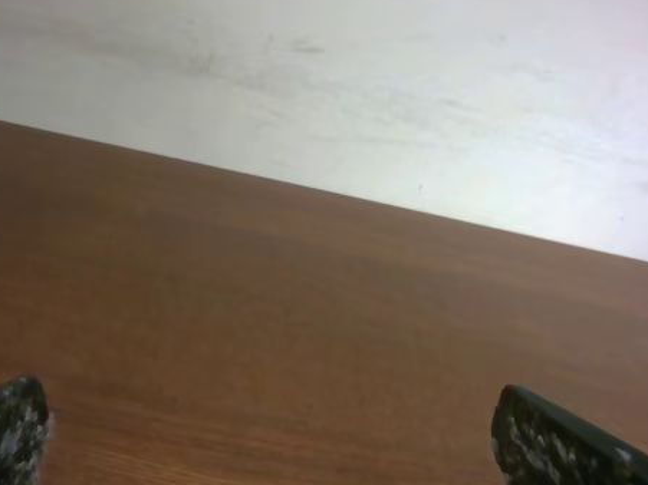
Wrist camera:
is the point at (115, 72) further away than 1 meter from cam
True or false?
false
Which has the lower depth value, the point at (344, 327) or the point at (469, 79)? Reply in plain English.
It's the point at (344, 327).
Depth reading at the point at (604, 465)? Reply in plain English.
About 0.071 meters.
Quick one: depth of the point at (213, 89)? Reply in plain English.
Maybe 0.568 meters.
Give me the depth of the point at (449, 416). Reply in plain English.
The camera is 0.337 meters from the point at (449, 416).
